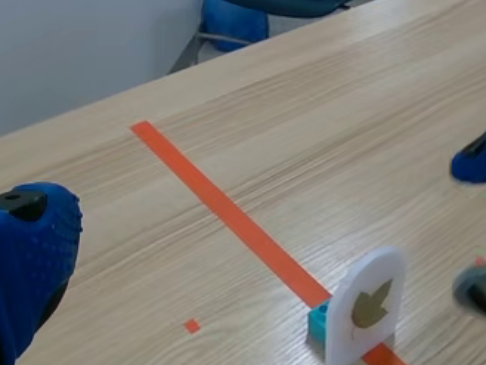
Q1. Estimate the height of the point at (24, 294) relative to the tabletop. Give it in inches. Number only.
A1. 9.9

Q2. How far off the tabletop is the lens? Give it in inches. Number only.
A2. 13.1

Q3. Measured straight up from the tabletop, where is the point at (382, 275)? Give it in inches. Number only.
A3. 2.7

